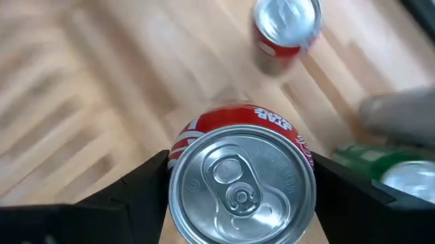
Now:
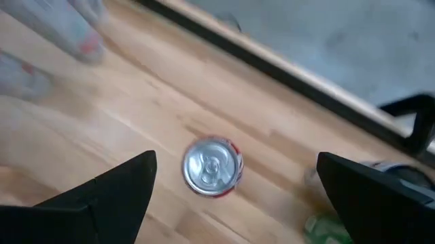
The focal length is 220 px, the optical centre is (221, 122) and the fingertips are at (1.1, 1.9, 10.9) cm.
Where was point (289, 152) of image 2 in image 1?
[358, 74]
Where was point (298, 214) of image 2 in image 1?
[335, 136]
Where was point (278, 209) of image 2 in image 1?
[317, 121]
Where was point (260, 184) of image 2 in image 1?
[311, 90]
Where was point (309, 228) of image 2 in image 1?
[343, 147]
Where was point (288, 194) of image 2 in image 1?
[335, 112]
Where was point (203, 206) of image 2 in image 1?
[245, 88]
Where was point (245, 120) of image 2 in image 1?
[328, 21]
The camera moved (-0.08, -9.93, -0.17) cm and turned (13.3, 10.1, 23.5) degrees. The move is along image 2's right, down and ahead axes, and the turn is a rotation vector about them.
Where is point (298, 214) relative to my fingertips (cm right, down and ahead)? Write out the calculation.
In image 1: (335, 136)
Lens distortion: small
With the camera's turn undone = (335, 136) rotated by (-13.3, -10.1, -23.5) degrees = (298, 147)
Parallax in y = 147 - 214 = -67 px
Pixels from centre = 147 - 122 = 25 px
Depth = (focal length * move down - pixels from centre * move ahead) / parallax = (220 * (-9.93) - 25 * (-0.17)) / (-67) = (-2184.6 - (-4.25)) / (-67) = -2180.35 / (-67) = 32.5 cm
Right of the camera: about 11.4 cm
Down from the camera: about 13.8 cm
Offset = (right, down, depth) - fingertips = (11.4, 13.8, 32.5) - (1.1, 1.9, 10.9) = (10.3, 11.9, 21.6) cm
Between the fingers? no
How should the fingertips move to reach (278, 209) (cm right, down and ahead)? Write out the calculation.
In image 1: (317, 121)
Lens distortion: small
With the camera's turn undone = (317, 121) rotated by (-13.3, -10.1, -23.5) degrees = (277, 141)
Parallax in y = 141 - 209 = -68 px
Pixels from centre = 141 - 122 = 19 px
Depth = (focal length * move down - pixels from centre * move ahead) / parallax = (220 * (-9.93) - 19 * (-0.17)) / (-68) = (-2184.6 - (-3.23)) / (-68) = -2181.37 / (-68) = 32.1 cm
Right of the camera = (x - centre x) * depth / focal length = (278 - 221) * 32.1 / 220 = 8.3 cm
Down from the camera = (y - centre y) * depth / focal length = (209 - 122) * 32.1 / 220 = 12.7 cm
Offset = (right, down, depth) - fingertips = (8.3, 12.7, 32.1) - (1.1, 1.9, 10.9) = (7.2, 10.8, 21.2) cm
Between the fingers? no
